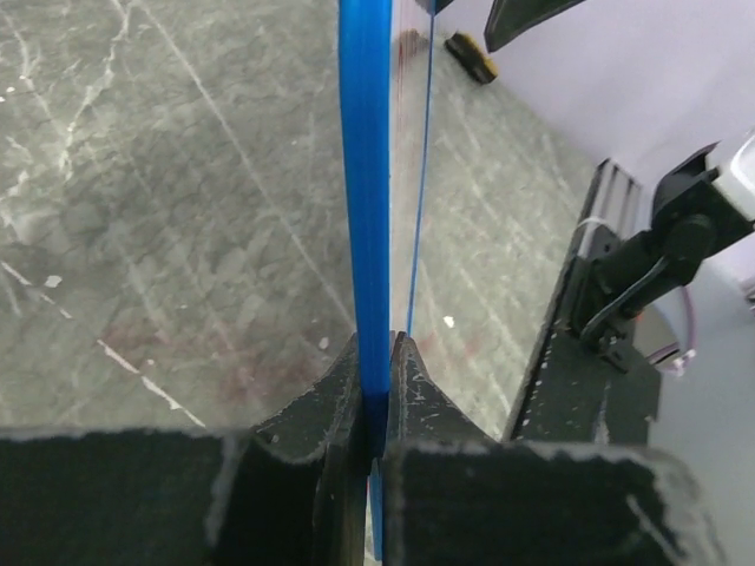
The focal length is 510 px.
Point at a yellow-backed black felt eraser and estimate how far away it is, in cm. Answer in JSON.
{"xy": [461, 46], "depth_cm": 63.0}
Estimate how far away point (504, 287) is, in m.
0.44
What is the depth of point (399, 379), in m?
0.10
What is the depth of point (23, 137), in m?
0.28
